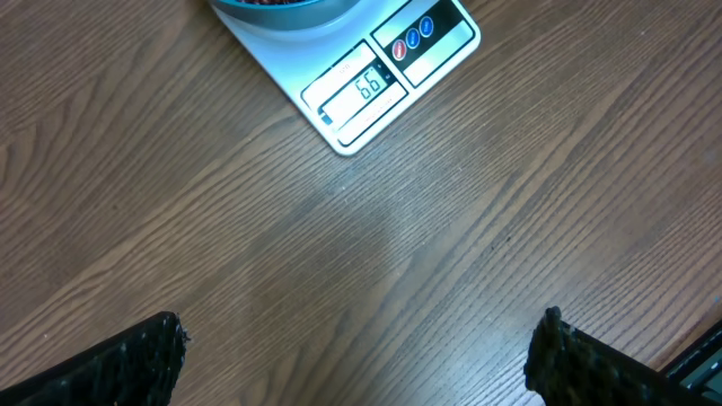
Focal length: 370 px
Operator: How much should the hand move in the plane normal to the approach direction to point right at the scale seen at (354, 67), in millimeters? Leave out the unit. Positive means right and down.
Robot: (-6, -42)
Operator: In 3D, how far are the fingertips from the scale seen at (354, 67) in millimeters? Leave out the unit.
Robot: 237
